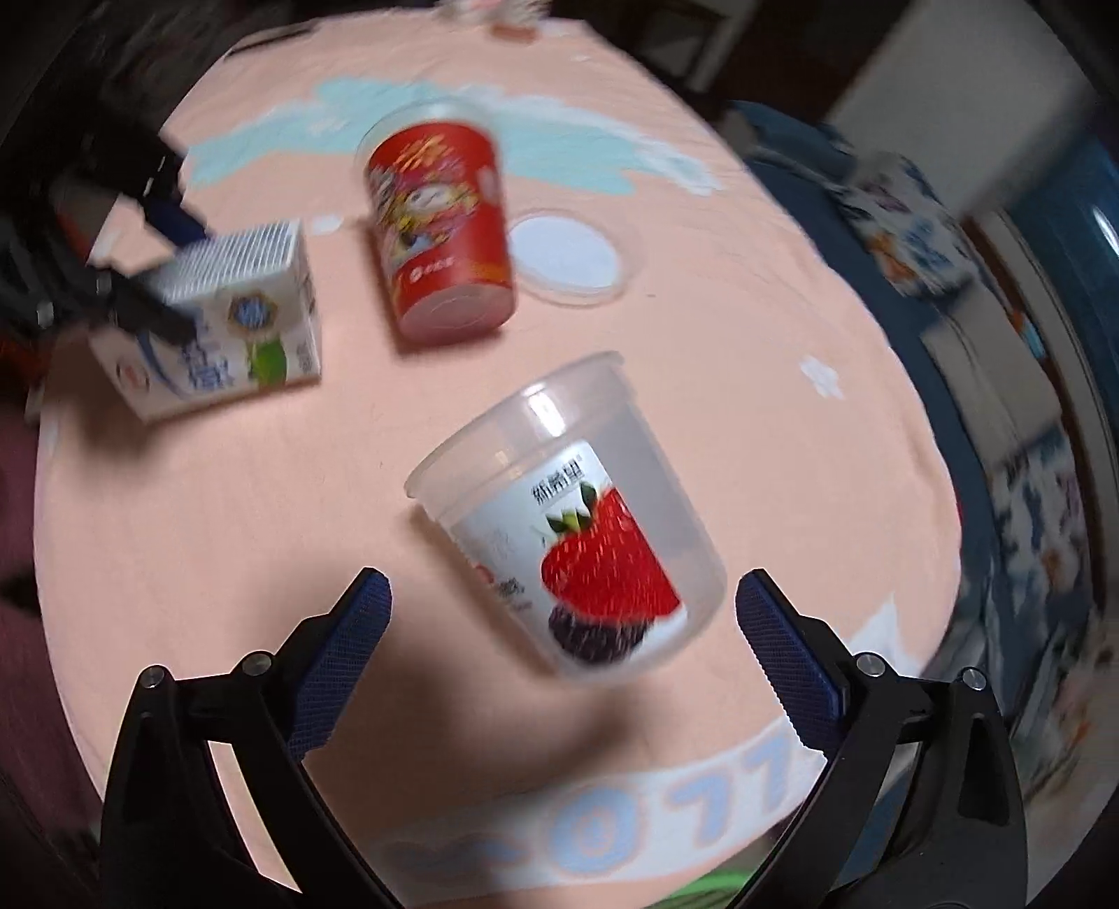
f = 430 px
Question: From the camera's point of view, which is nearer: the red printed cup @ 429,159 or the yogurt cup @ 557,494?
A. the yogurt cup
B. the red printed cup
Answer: A

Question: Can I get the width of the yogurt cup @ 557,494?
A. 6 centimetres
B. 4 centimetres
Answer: A

